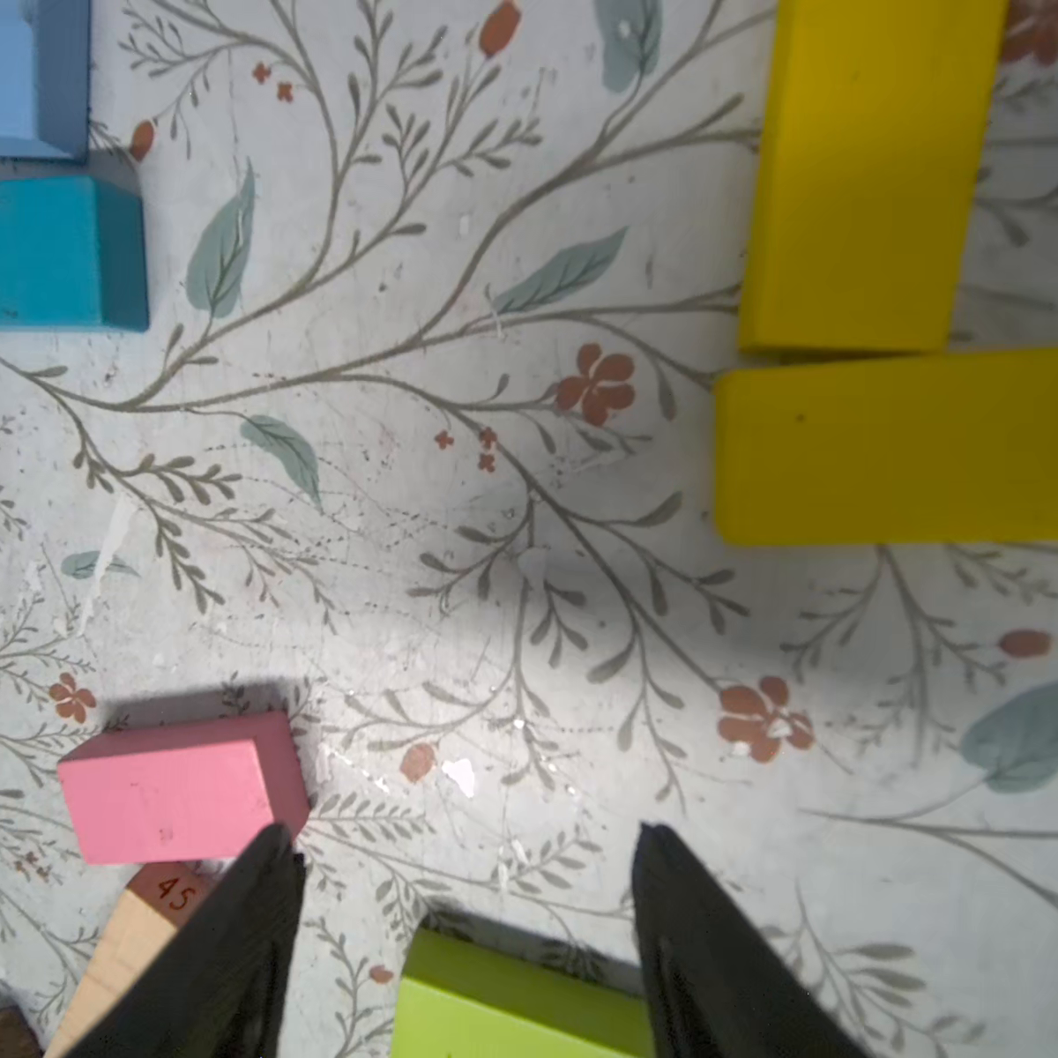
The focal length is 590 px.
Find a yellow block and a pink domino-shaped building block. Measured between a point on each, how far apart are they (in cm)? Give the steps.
Yellow block: at (970, 446), depth: about 9.9 cm
Pink domino-shaped building block: at (176, 791), depth: about 14.8 cm
Gap across the image: about 17.4 cm
Depth gap = 14.8 - 9.9 = 4.9 cm
Distance = sqrt(gap across the image^2 + depth gap^2) = sqrt(17.4^2 + 4.9^2) = 18.1 cm
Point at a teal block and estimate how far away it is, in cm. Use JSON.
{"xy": [12, 255], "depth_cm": 13.4}
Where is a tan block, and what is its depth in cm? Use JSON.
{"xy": [165, 890], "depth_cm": 16.2}
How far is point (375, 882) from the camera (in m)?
0.157
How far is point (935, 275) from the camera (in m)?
0.097
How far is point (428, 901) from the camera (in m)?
0.154
